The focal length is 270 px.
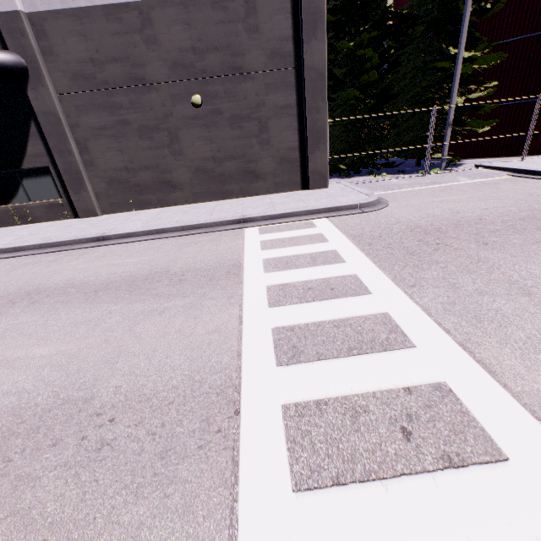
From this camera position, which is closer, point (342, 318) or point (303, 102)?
point (342, 318)

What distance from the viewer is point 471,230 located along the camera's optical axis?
7043mm

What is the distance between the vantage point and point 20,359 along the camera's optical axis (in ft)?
13.9

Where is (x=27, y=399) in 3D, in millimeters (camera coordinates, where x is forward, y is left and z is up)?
(3496, 3141, -1666)

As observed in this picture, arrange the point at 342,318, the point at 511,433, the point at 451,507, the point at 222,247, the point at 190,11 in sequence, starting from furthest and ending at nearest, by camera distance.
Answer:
the point at 190,11 > the point at 222,247 > the point at 342,318 > the point at 511,433 > the point at 451,507

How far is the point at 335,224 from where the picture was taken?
344 inches

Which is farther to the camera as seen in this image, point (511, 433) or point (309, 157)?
point (309, 157)

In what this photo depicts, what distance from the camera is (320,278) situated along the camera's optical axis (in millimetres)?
5570

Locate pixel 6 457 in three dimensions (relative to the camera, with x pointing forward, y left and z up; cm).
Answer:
(281, 275, -195)

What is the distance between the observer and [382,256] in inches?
244

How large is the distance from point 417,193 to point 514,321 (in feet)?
28.8

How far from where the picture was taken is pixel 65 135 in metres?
11.3

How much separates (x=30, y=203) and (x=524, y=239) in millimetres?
18386

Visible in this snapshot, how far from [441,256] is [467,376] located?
349cm

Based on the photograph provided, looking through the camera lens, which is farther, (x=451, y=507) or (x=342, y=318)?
(x=342, y=318)

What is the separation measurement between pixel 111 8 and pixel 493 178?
56.0ft

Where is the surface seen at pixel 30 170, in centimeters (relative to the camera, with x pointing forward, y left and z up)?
(1212, 1077, 449)

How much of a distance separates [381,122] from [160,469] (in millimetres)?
19228

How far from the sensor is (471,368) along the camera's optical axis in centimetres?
320

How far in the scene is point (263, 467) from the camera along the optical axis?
2465 mm

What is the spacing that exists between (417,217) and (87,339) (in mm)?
9043

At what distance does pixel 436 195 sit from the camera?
1064 cm

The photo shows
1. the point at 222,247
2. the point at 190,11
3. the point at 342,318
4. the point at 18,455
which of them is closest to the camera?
the point at 18,455
